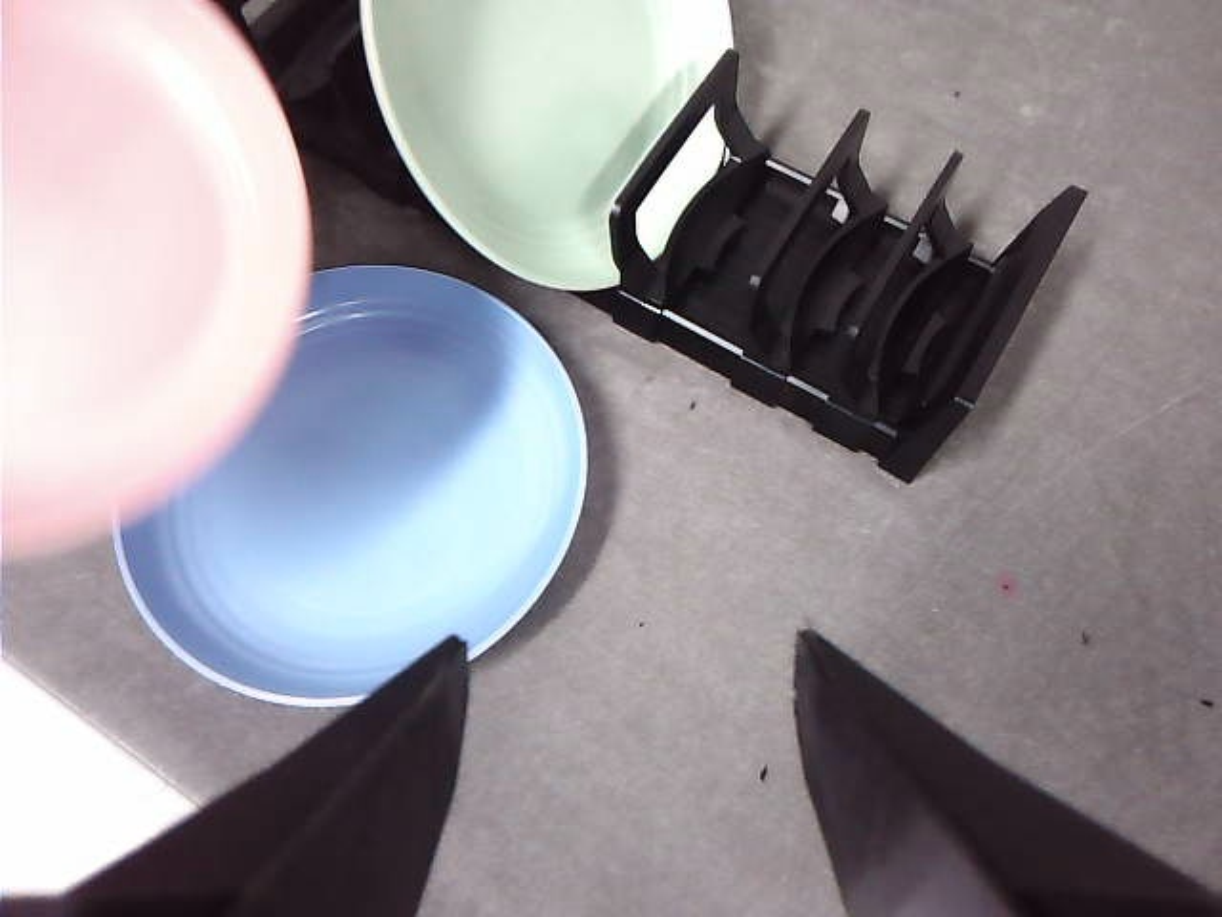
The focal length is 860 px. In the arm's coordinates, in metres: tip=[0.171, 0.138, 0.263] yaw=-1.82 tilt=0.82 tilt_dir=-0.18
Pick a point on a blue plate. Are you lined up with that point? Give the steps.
Blue plate: at (365, 497)
Going straight down, the gripper lands at: (663, 795)
Offset right in the image ~ -0.132 m
Offset up in the image ~ 0.120 m
Image right, in the arm's axes = (cos(yaw), sin(yaw)) = (cos(-1.82), sin(-1.82)) = (-0.247, -0.969)
Image up, in the arm's axes = (-sin(yaw), cos(yaw)) = (0.969, -0.247)
Move = offset right * image right + offset up * image up = -0.132 * (-0.247, -0.969) + 0.120 * (0.969, -0.247) = (0.149, 0.098) m
Goal = tip + move = (0.171, 0.138) + (0.149, 0.098) = (0.320, 0.236) m
Length of the move = sqrt(0.149**2 + 0.098**2) = 0.178 m
Lined up (within 0.02 m)? 0.178 >= 0.02, so no
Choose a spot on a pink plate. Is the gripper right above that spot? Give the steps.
Pink plate: at (125, 268)
Going straight down, the gripper lands at: (663, 795)
Offset right in the image ~ -0.170 m
Offset up in the image ~ 0.147 m
Image right, in the arm's axes = (cos(yaw), sin(yaw)) = (cos(-1.82), sin(-1.82)) = (-0.247, -0.969)
Image up, in the arm's axes = (-sin(yaw), cos(yaw)) = (0.969, -0.247)
Move = offset right * image right + offset up * image up = -0.170 * (-0.247, -0.969) + 0.147 * (0.969, -0.247) = (0.184, 0.128) m
Goal = tip + move = (0.171, 0.138) + (0.184, 0.128) = (0.355, 0.266) m
Length of the move = sqrt(0.184**2 + 0.128**2) = 0.224 m
Lined up (within 0.02 m)? 0.224 >= 0.02, so no
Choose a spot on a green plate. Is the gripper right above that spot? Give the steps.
Green plate: at (537, 125)
Going straight down, the gripper lands at: (663, 795)
Offset right in the image ~ -0.054 m
Offset up in the image ~ 0.275 m
Image right, in the arm's axes = (cos(yaw), sin(yaw)) = (cos(-1.82), sin(-1.82)) = (-0.247, -0.969)
Image up, in the arm's axes = (-sin(yaw), cos(yaw)) = (0.969, -0.247)
Move = offset right * image right + offset up * image up = -0.054 * (-0.247, -0.969) + 0.275 * (0.969, -0.247) = (0.280, -0.016) m
Goal = tip + move = (0.171, 0.138) + (0.280, -0.016) = (0.451, 0.122) m
Length of the move = sqrt(0.280**2 + (-0.016)**2) = 0.280 m
Lined up (within 0.02 m)? 0.280 >= 0.02, so no
